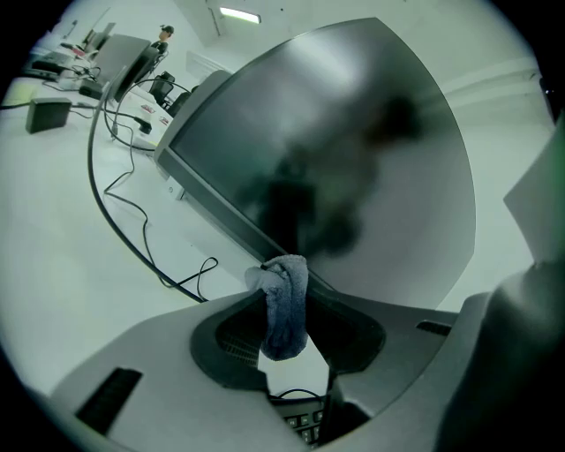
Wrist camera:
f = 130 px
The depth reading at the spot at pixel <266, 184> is 10.2 cm.
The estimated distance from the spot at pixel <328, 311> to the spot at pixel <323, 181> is 9.3 cm.
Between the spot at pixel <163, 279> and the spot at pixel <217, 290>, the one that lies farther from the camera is the spot at pixel <217, 290>.
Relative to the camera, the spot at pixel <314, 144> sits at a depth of 9.4 cm.
